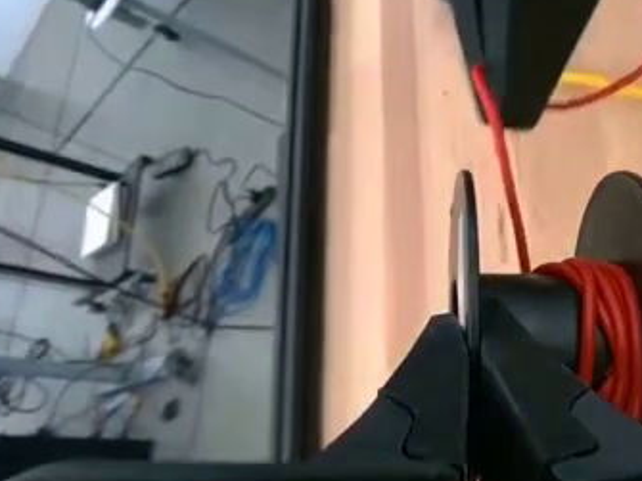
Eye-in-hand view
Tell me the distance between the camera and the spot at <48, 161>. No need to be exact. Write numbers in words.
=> two hundred seventy-seven centimetres
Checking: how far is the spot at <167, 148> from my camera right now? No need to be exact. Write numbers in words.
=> two hundred ninety centimetres
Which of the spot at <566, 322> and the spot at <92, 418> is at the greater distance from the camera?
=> the spot at <92, 418>
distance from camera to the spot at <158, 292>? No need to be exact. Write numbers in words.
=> two hundred fifty-six centimetres
